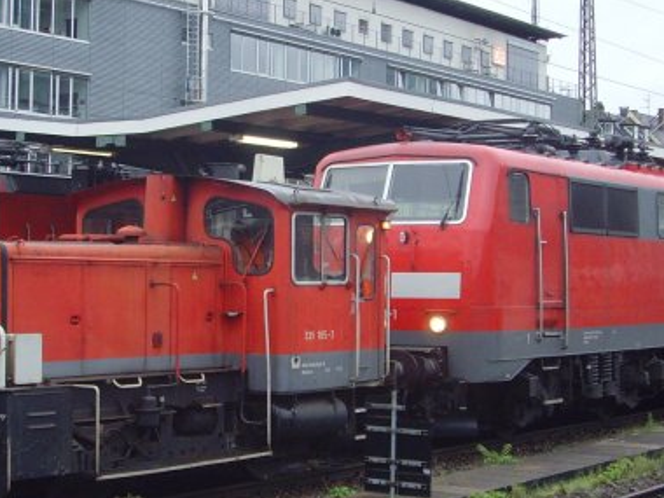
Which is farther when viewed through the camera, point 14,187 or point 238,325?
point 14,187

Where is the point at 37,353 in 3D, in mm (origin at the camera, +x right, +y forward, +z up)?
(-2428, 10170, -864)

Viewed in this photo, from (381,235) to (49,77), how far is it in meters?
33.1

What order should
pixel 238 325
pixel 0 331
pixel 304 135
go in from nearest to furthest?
pixel 0 331
pixel 238 325
pixel 304 135

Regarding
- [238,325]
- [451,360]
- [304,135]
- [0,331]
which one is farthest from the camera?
[304,135]

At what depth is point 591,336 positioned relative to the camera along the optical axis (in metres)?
16.9

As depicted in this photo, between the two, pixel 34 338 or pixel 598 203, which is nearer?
pixel 34 338

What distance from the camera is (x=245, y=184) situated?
476 inches

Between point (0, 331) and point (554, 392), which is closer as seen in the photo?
point (0, 331)

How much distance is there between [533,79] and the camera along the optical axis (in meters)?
72.1

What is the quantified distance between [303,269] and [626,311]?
22.9ft

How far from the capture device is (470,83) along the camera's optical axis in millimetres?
61629

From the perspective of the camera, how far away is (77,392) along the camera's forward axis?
10351 mm

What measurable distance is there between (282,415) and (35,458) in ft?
10.6

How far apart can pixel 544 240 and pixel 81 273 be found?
712cm

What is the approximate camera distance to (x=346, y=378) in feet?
43.1

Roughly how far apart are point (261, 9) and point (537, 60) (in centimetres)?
2457

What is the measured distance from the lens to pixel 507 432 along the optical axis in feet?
56.9

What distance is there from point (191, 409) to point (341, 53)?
44.6 metres

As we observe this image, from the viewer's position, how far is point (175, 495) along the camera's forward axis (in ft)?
39.8

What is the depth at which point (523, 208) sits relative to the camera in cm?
1561

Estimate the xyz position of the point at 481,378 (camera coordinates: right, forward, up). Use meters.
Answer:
(1.77, 14.89, -1.54)

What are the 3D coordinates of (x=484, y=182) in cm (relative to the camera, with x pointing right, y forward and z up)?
(182, 1506, 79)
